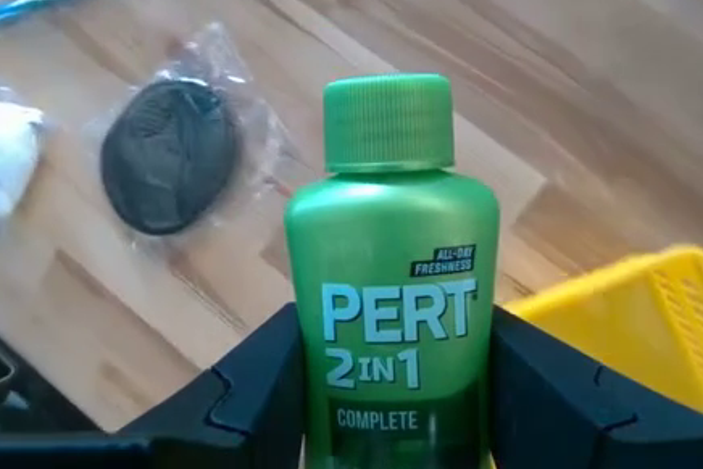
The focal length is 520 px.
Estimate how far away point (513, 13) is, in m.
0.253
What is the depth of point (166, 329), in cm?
33.6
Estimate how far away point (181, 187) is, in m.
0.304
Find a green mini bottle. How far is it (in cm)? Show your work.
Pixel: (391, 224)
Edge pixels: (297, 297), (490, 297)
Apparent span = 490 - 297 = 193 px
Real span ≈ 3.2 cm
Depth = focal length × real span / apparent span = 520 × 3.2 / 193 = 8.6 cm
